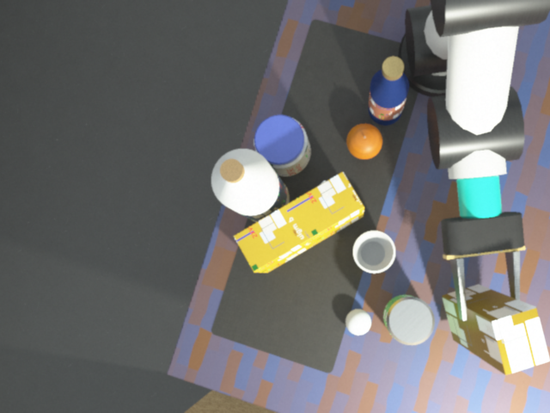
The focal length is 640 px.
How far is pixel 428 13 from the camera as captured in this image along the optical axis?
0.988 m

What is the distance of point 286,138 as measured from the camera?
3.390 ft

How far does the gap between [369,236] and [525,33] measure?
45.9 centimetres

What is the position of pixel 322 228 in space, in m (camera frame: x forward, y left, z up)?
(0.965, -0.072, -0.033)

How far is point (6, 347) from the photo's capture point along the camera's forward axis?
1.944 metres

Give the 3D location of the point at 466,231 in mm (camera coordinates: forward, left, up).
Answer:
(905, -273, -35)

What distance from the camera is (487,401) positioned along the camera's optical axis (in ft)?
3.466

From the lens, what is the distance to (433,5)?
30.37 inches

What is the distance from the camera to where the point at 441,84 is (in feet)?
3.567

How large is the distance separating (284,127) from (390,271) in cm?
30.9

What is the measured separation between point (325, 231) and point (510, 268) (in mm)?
281

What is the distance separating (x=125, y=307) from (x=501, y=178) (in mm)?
1220

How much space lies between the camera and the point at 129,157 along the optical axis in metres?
1.962

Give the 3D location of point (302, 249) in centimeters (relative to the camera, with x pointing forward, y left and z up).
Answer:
(106.9, -4.5, -7.3)

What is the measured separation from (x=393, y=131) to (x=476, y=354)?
406mm

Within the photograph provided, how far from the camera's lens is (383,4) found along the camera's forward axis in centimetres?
115.1

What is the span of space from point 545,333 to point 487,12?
0.597 m

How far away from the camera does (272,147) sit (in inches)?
40.72
